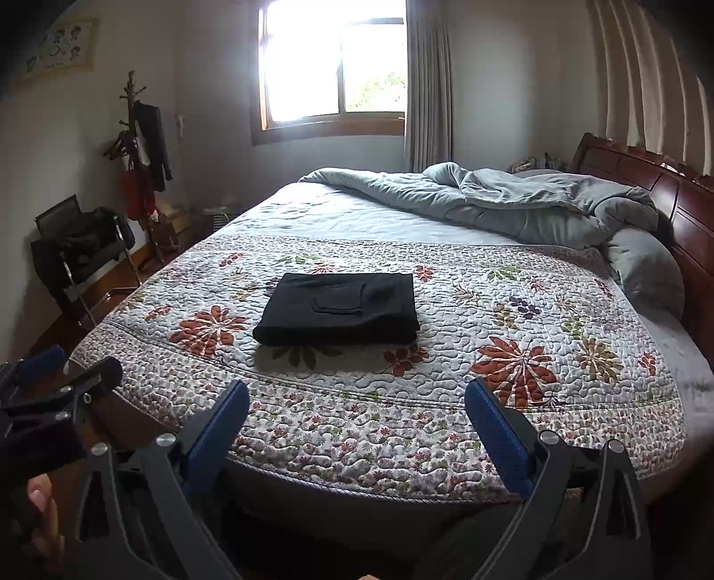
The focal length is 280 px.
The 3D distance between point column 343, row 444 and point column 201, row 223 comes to 268.2 centimeters.
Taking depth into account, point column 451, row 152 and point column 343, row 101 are 103.3 centimeters apart.
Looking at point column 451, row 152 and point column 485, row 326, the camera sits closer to point column 485, row 326.
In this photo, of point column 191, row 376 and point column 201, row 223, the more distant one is point column 201, row 223.
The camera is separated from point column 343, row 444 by 34.3 centimeters.
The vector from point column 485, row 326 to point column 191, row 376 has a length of 59.4 centimeters.
